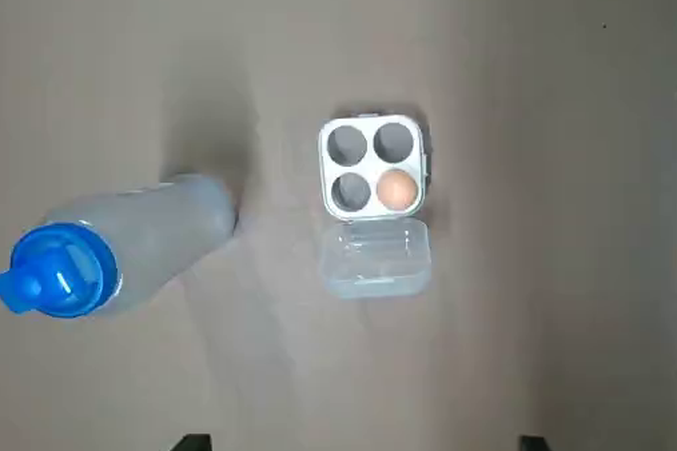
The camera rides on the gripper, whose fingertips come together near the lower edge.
(1) Distance, please: fingertips to the small open egg box at (374, 175). [millimetres] Just the number.
Solution: 397
